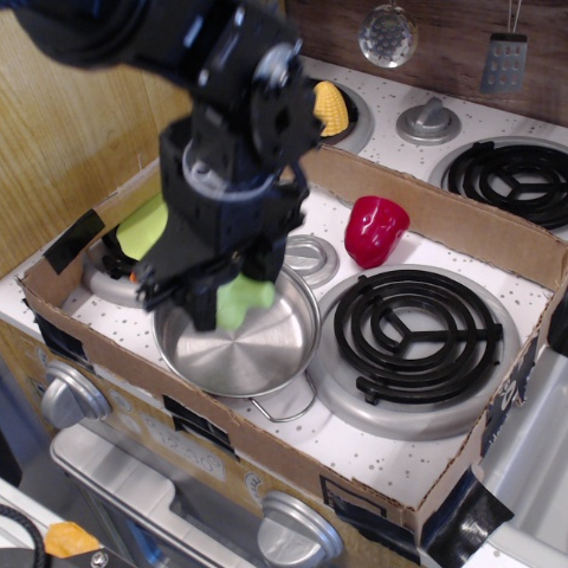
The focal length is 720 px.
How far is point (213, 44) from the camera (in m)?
0.23
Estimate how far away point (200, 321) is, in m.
0.37
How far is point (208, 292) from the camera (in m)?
0.35
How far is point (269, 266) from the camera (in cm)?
37.5
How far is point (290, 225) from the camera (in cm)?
38.0
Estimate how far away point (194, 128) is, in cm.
29.5
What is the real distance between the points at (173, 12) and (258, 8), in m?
0.03
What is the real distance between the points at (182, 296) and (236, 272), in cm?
6.2
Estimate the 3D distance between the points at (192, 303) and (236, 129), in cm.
10.5
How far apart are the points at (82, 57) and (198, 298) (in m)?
0.17
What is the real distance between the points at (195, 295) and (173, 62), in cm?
14.3
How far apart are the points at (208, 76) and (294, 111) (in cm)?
5.5
